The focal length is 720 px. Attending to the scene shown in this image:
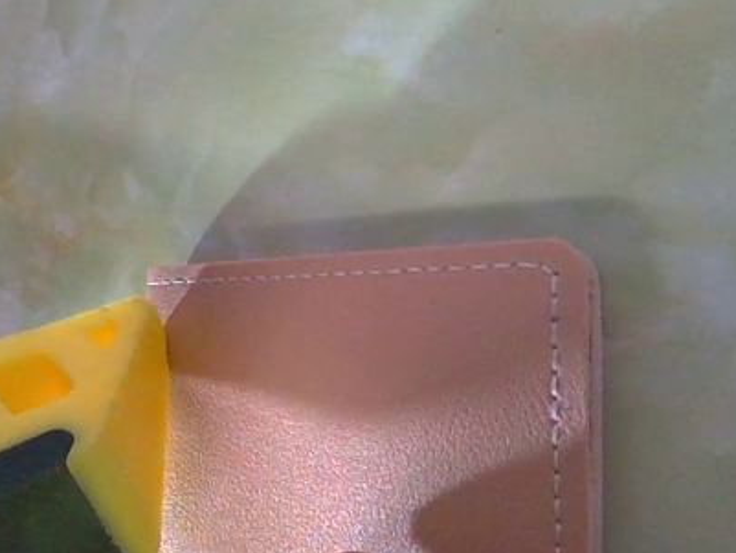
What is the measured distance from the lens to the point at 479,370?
0.096 metres

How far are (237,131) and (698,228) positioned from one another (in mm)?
75

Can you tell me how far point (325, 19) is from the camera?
11.5 centimetres

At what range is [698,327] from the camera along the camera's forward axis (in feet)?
0.288

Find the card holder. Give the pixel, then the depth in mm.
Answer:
[397, 412], 101 mm

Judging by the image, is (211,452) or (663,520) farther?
(211,452)

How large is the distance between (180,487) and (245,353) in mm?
29

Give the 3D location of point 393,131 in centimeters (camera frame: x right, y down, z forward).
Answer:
(0.4, -2.1, 10.9)

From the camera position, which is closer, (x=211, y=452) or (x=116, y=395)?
(x=116, y=395)

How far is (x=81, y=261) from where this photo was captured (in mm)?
149

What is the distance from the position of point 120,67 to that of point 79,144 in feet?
0.063

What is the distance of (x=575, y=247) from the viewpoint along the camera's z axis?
9.5cm

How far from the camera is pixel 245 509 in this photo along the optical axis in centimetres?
11.5

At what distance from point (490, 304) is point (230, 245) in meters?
0.052

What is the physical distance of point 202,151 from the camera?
0.130 m

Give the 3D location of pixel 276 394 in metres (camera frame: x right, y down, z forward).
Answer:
(-0.014, 0.018, 0.111)

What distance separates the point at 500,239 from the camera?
0.330 ft
